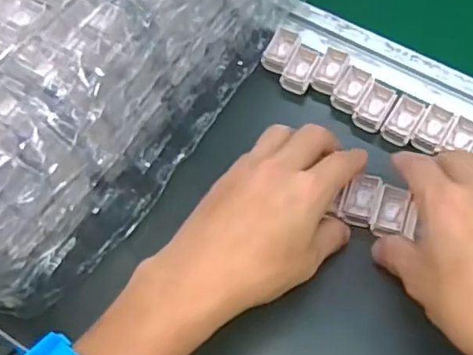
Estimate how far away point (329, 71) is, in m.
0.468
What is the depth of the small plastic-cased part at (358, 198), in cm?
42.2
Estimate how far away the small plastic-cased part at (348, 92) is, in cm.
46.5
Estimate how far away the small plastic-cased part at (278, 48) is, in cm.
48.3
